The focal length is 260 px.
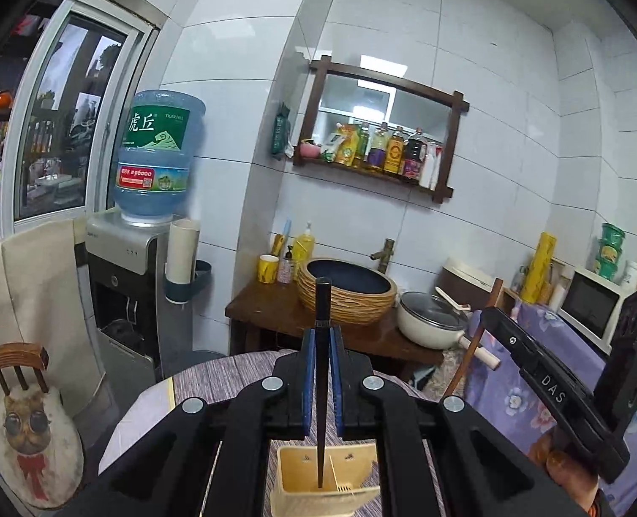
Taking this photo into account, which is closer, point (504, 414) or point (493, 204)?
point (504, 414)

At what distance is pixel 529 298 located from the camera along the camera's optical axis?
946mm

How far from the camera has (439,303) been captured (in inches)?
36.59

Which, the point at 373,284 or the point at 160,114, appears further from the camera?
the point at 373,284

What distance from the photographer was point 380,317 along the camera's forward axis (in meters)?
0.904

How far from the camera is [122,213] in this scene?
2.113 ft

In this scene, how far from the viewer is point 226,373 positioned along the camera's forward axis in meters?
0.534

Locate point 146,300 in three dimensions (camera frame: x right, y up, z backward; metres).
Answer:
(-0.498, -0.117, -0.623)

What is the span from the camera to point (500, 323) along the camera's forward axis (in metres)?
0.151

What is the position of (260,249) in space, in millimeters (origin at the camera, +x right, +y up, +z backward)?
(-255, 40, -1119)

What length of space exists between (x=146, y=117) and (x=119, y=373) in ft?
2.940

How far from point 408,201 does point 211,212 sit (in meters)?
0.846

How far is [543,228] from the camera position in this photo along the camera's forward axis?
1.059m

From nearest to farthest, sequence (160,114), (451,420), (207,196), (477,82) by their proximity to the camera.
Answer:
(451,420), (160,114), (207,196), (477,82)

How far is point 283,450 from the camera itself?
0.248 metres

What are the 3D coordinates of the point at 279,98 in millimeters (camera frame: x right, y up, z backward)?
(-141, 582, -805)

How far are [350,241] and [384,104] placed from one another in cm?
68.3

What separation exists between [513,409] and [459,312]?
532 mm

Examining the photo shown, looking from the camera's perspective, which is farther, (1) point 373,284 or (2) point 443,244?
(2) point 443,244

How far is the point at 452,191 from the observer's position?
1059 mm

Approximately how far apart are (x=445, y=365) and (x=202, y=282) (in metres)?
0.891

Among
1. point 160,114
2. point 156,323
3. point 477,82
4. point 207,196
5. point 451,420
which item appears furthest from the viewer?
point 477,82

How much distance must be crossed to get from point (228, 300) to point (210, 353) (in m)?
0.279
